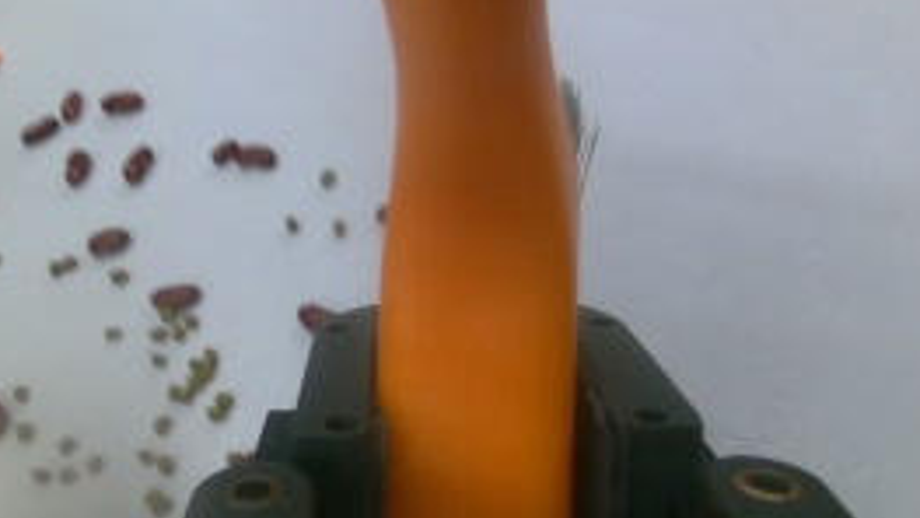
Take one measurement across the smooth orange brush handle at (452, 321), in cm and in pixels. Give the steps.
True size ≈ 2.2 cm
Endpoints: (381, 323), (577, 319)
Size in the image = √((577 - 381)² + (323 - 319)²) = 196 px
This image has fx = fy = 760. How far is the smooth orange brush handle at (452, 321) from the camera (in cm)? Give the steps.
Distance from the camera = focal length × true size / size in the image = 760 × 2.2 / 196 = 8.5 cm
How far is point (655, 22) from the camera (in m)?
0.27
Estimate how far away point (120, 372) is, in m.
0.24
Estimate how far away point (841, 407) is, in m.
0.19
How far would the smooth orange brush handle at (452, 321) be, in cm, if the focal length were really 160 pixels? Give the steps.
Distance from the camera = focal length × true size / size in the image = 160 × 2.2 / 196 = 1.8 cm
